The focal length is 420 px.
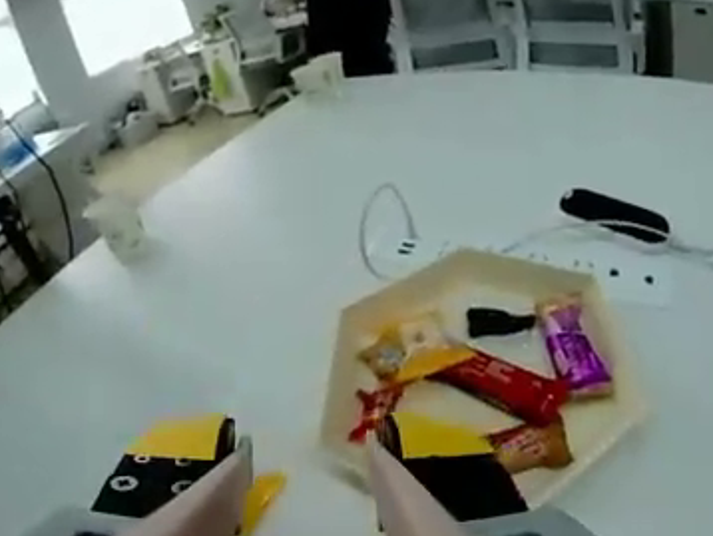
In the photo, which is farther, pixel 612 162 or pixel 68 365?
pixel 612 162

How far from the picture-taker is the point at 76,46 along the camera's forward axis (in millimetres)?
3363

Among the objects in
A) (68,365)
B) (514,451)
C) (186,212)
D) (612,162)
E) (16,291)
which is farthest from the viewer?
(16,291)

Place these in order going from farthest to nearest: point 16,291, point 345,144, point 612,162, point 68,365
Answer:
point 16,291
point 345,144
point 612,162
point 68,365

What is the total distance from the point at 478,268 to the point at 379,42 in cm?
191.5

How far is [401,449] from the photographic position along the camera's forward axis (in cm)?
9.3

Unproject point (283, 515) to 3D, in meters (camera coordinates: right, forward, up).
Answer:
(-0.040, 0.225, -0.154)

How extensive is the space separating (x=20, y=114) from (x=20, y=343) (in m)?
4.26

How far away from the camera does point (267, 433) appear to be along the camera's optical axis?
27.6 centimetres

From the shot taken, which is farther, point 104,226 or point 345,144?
point 345,144

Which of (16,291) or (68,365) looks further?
(16,291)

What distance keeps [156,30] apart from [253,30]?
2043 mm

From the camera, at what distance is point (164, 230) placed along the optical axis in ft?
1.80

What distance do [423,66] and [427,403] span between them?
5.544 feet

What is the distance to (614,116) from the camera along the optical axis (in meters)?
0.52

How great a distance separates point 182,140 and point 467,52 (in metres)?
2.87

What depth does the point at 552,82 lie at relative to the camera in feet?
2.18

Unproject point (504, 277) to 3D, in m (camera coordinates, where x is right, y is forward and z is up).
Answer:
(0.116, 0.315, -0.010)

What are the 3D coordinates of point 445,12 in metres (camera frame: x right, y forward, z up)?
(0.395, 1.483, 1.032)

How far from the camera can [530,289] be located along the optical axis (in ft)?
0.99

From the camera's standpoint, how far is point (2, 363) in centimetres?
38.1

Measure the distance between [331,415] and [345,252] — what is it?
7.96 inches

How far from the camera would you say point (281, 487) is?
0.787 ft
